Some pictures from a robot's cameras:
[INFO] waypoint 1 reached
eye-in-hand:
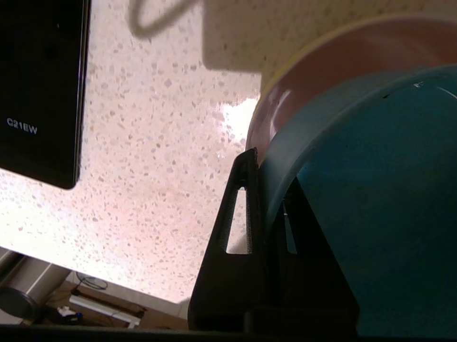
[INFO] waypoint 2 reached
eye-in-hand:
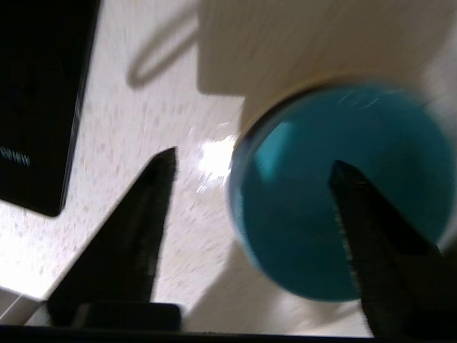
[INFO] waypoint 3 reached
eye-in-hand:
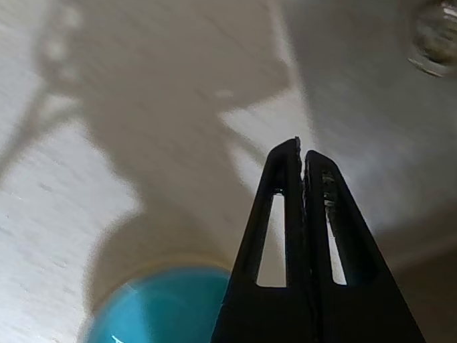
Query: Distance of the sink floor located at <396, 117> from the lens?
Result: Its depth is about 533 mm.
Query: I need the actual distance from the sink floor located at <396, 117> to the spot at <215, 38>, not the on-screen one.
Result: roughly 314 mm
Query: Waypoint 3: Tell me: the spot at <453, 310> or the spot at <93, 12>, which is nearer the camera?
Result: the spot at <93, 12>
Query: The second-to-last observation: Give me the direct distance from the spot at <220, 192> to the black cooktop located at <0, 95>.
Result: Around 167 mm.
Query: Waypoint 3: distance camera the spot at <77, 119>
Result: Depth: 298 mm.
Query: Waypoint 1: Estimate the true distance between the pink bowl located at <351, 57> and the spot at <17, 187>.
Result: Approximately 266 mm.
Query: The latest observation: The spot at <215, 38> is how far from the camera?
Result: Maybe 309 mm.
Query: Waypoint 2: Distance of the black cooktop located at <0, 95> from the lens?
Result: About 208 mm.
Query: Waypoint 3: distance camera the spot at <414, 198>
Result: Estimated at 541 mm.
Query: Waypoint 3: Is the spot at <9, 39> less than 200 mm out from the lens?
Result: no
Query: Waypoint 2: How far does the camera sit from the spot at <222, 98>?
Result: About 207 mm from the camera.
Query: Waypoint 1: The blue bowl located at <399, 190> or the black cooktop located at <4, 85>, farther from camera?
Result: I think the black cooktop.
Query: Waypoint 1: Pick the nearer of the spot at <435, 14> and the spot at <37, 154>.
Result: I'd say the spot at <435, 14>.
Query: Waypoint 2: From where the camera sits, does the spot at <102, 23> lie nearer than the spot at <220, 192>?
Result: yes
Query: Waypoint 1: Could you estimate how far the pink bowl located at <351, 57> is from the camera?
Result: Around 164 mm.
